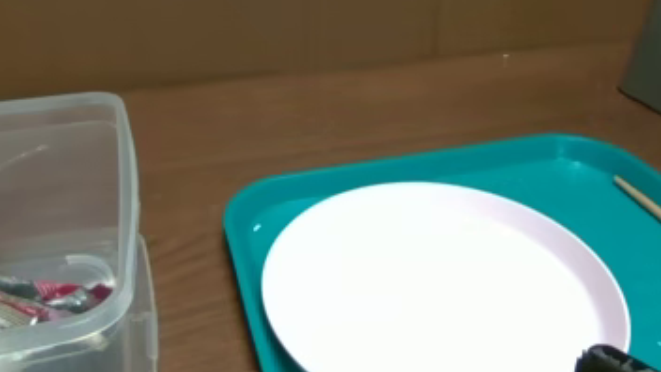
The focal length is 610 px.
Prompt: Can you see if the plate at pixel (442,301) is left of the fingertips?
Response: No

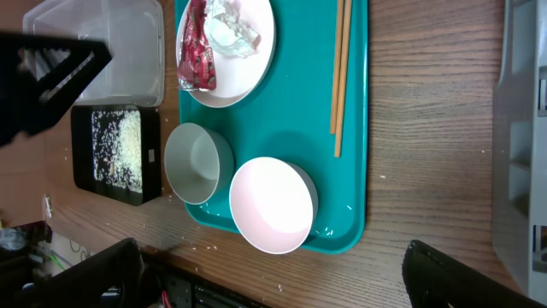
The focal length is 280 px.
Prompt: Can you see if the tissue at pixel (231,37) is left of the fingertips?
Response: Yes

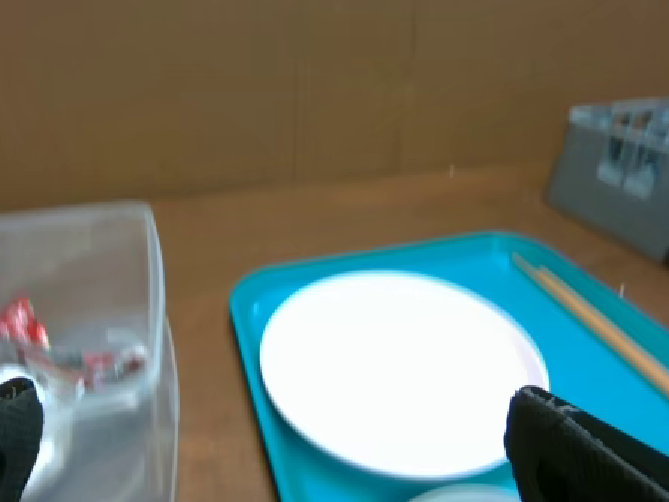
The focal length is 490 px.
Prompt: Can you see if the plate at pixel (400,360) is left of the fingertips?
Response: No

